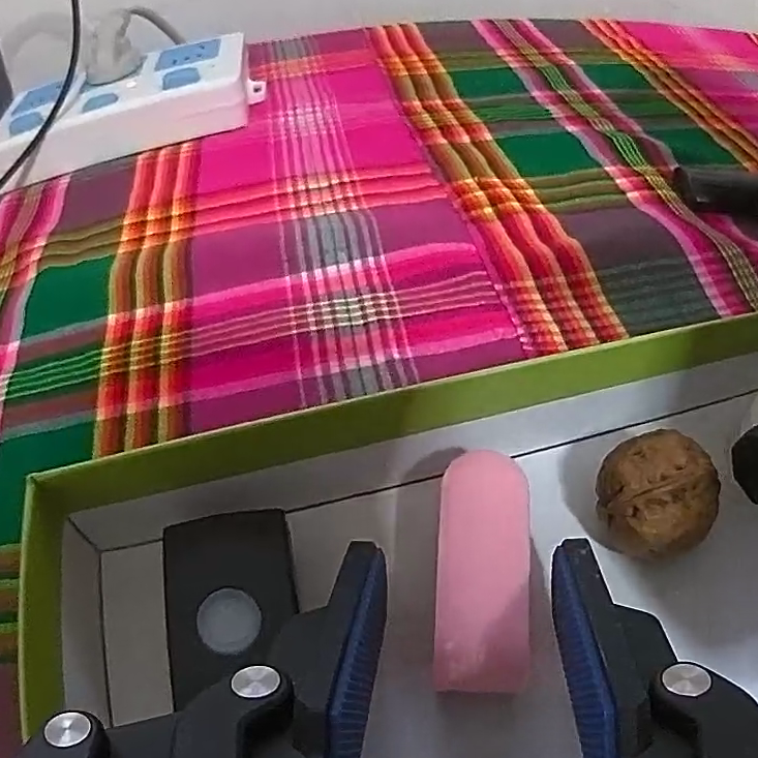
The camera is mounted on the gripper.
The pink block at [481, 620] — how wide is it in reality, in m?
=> I'd put it at 0.017 meters.
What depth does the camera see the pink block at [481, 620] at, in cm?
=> Roughly 11.0 centimeters from the viewpoint.
